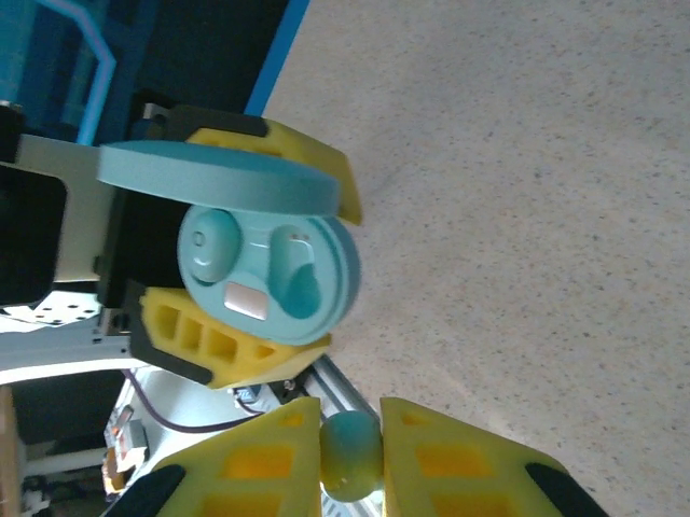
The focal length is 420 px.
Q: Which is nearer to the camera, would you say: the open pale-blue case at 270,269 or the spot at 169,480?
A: The spot at 169,480, I think.
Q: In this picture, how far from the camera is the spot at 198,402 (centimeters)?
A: Approximately 69.2 centimeters.
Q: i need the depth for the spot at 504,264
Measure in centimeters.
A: Roughly 36.9 centimeters from the viewpoint.
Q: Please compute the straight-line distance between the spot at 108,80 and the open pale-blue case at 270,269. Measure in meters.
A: Straight line: 0.640 meters.
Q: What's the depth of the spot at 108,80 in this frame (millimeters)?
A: Estimated at 601 millimeters.
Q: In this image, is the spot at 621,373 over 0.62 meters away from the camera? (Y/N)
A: N
